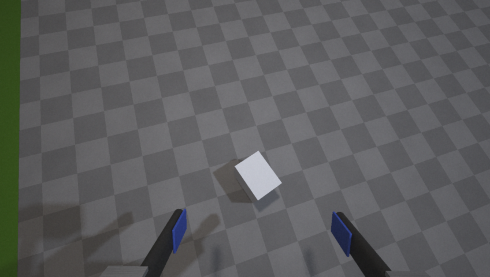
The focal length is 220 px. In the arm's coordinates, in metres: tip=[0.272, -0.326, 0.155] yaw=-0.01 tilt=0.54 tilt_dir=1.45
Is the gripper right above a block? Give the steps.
Block: pixel (256, 176)
Where the gripper would land: (243, 218)
Error right in the image ≈ 0.010 m
Error up in the image ≈ 0.045 m
Image right, in the arm's axes = (cos(yaw), sin(yaw)) = (cos(-0.01), sin(-0.01)) = (1.000, -0.010)
Image up, in the arm's axes = (-sin(yaw), cos(yaw)) = (0.010, 1.000)
Move = error right × image right + error up × image up = 0.010 × (1.000, -0.010) + 0.045 × (0.010, 1.000) = (0.010, 0.045) m
New position = tip + move = (0.272, -0.326) + (0.010, 0.045) = (0.282, -0.281) m
Distance to move = √(0.010² + 0.045²) = 0.046 m
Lined up (within 0.02 m)? 0.046 ≥ 0.02, so no
